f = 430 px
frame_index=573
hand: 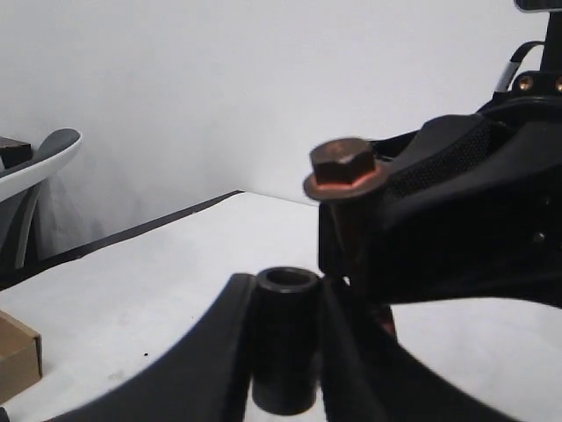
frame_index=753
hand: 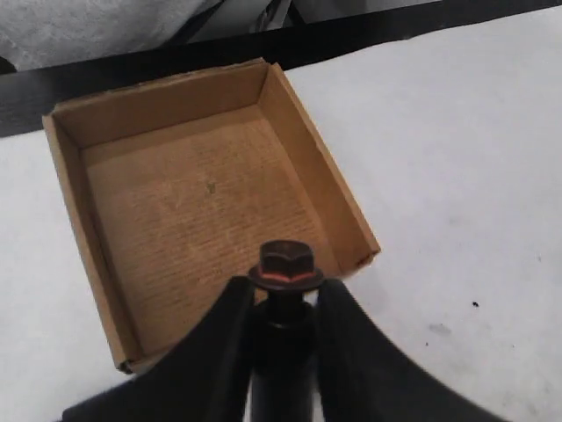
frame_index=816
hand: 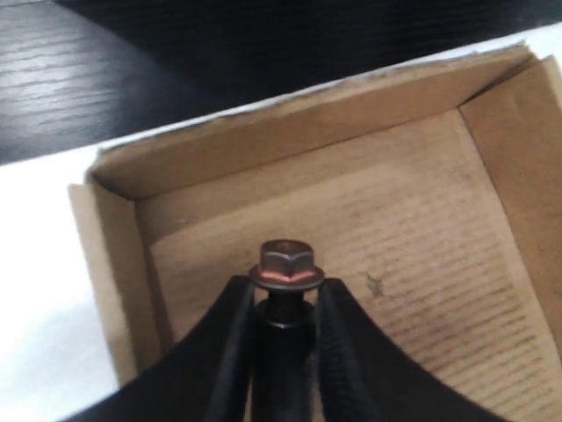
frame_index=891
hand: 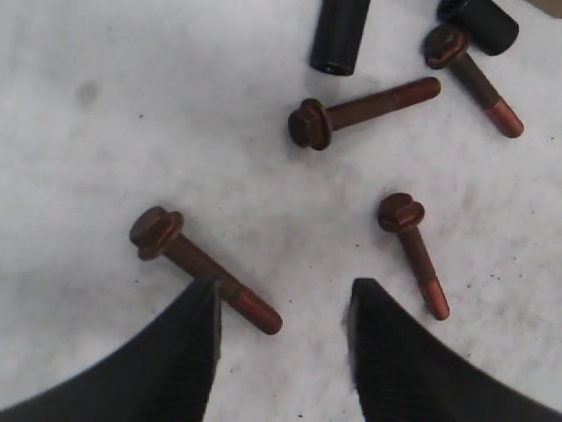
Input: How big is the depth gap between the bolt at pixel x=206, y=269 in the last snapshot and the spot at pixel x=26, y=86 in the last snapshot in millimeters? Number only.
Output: 25
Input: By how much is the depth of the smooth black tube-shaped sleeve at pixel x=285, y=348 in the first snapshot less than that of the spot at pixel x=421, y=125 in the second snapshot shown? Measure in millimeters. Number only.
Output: 257
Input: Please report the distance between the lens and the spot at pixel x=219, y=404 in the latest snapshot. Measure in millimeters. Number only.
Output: 185
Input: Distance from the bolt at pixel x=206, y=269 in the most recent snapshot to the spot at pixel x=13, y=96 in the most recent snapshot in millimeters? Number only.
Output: 85
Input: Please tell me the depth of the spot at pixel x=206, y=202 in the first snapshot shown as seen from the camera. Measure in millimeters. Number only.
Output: 849
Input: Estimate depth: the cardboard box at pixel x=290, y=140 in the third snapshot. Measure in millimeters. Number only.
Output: 150
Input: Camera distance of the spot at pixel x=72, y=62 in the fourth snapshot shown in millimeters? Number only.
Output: 142
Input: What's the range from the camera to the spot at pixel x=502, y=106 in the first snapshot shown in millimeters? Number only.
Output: 147
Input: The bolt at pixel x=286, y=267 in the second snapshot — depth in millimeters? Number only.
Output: 106
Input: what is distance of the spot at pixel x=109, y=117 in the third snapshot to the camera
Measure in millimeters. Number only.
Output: 158
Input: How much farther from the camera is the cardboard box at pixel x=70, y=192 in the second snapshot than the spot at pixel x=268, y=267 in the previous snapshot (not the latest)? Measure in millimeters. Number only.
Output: 136
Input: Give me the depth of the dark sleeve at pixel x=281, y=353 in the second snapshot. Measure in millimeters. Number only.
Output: 106
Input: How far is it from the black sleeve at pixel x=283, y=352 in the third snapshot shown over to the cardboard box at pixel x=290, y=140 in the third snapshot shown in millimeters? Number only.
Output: 72
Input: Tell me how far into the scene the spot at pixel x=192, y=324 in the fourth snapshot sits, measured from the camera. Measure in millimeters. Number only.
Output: 90
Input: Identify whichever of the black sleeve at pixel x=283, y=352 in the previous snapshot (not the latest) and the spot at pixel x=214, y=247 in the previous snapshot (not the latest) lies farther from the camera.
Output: spot at pixel x=214, y=247 in the previous snapshot (not the latest)
